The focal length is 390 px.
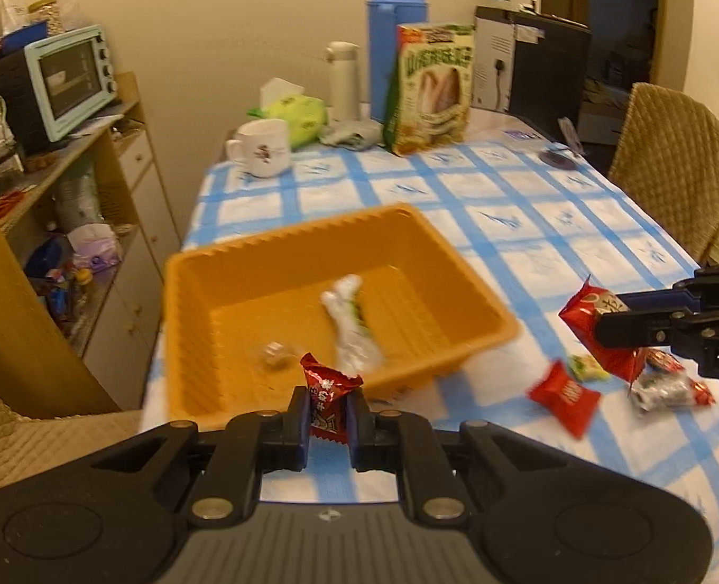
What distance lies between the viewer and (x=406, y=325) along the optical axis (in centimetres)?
39.1

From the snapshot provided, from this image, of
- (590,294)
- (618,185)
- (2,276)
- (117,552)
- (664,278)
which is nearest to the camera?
(117,552)

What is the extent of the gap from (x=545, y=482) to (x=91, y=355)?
0.993 m

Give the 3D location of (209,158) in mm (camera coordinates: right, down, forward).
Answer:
(-563, -512, 1364)

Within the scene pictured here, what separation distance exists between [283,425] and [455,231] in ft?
1.501

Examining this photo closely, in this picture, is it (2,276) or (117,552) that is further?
(2,276)

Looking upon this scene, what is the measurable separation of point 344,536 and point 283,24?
140.9 cm

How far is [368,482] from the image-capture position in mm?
273

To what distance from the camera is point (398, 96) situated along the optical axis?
610mm

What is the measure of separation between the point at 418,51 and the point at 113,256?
928 millimetres

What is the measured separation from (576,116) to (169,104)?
1425 millimetres

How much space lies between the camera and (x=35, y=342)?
644 millimetres

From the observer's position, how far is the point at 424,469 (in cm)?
7.3

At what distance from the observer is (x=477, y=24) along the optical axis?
44.47 inches

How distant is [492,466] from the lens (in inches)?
2.85

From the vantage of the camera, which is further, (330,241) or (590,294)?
(330,241)

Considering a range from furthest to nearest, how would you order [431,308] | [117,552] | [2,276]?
[2,276] > [431,308] > [117,552]

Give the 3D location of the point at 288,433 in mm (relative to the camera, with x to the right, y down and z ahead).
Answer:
(-18, 36, 95)

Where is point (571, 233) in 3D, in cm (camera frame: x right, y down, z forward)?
(31.8, -8.8, 52.4)

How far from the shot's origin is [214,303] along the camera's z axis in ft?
1.321

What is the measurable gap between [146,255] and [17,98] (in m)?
0.699

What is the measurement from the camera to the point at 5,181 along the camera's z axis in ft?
2.002

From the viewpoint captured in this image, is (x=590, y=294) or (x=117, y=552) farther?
(x=590, y=294)
